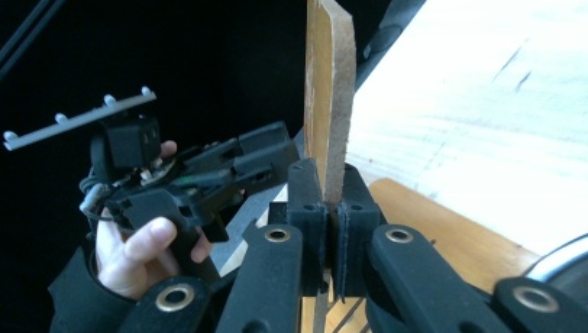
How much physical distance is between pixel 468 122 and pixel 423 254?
0.653 feet

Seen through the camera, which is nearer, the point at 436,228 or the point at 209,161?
the point at 436,228

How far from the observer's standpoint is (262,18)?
1103 mm

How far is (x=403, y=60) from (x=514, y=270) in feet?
0.796

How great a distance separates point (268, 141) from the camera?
258 mm

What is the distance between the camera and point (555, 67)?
205 millimetres

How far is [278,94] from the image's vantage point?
1.222 m

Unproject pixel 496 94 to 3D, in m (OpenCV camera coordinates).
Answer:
(0.146, -0.052, 0.226)

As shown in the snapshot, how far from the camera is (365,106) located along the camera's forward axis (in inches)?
13.18

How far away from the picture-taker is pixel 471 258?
17.0 centimetres

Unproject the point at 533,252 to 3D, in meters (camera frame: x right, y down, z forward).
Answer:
(0.116, 0.042, 0.152)

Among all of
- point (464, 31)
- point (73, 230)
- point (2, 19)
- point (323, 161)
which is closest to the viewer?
point (323, 161)

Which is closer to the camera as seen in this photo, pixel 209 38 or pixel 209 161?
pixel 209 161

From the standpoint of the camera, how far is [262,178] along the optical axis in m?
0.197

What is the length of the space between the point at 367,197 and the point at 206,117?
107.9 centimetres

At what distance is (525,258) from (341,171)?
133 millimetres

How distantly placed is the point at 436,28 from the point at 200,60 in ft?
2.849

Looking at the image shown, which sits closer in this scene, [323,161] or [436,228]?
[323,161]

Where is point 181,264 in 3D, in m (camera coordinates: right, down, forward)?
(-0.081, 0.070, 0.226)

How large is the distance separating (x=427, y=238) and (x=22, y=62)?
101.6 cm

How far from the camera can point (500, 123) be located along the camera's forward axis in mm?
211

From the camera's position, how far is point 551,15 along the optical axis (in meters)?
0.230

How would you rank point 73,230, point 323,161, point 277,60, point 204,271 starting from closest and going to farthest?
point 323,161
point 204,271
point 73,230
point 277,60
